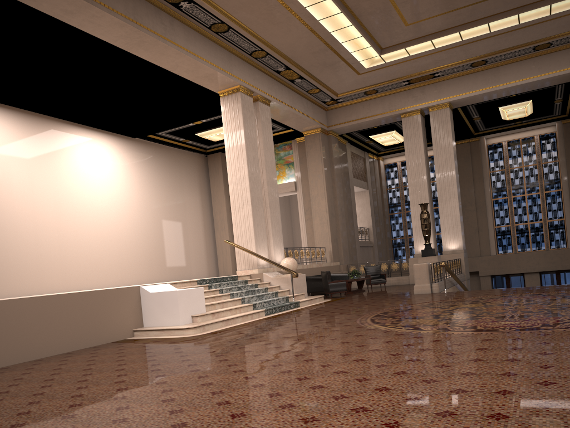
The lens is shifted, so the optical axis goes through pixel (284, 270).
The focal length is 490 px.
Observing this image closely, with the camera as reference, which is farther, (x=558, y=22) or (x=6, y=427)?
(x=558, y=22)

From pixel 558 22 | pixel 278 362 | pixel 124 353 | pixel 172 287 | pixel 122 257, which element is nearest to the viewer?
pixel 278 362

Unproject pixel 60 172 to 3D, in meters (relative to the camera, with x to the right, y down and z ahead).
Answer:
(-6.91, -3.02, 15.13)

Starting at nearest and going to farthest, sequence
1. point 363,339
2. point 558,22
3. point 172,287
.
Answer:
point 363,339 → point 172,287 → point 558,22

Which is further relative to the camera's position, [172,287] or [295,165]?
[295,165]

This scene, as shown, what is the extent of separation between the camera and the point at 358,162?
23.2 m

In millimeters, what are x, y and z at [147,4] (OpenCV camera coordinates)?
(-2999, -5787, 10675)

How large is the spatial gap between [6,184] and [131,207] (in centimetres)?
461

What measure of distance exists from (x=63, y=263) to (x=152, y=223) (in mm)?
4289

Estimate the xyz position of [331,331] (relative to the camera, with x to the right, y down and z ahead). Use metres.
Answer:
(0.71, 0.93, 7.47)

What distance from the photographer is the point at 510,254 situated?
74.2ft

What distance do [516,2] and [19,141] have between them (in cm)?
1417

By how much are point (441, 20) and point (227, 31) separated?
5.95 metres

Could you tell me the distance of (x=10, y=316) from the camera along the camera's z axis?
286 inches

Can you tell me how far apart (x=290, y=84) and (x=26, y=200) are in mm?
9103

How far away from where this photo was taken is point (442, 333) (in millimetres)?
6279

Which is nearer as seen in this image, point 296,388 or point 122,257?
point 296,388

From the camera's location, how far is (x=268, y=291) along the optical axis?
1311cm

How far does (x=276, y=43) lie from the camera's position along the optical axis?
1370 centimetres

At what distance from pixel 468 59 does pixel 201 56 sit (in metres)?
9.15

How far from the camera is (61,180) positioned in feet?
49.6

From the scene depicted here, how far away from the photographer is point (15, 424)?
387 centimetres

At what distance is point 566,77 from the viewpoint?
52.7 feet
